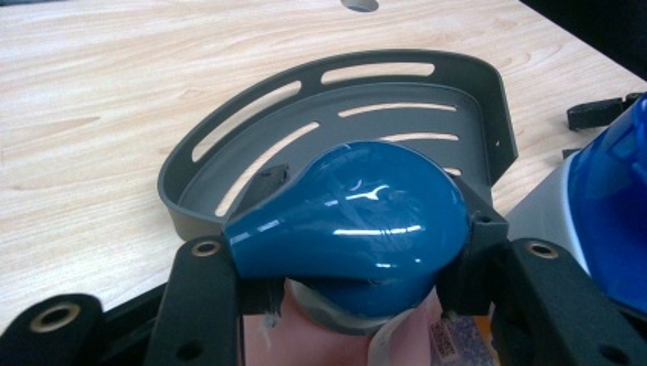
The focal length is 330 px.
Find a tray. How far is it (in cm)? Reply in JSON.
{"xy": [417, 98], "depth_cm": 31.8}
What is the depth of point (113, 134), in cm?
25.2
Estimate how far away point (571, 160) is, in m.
0.079
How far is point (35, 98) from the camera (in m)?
0.266
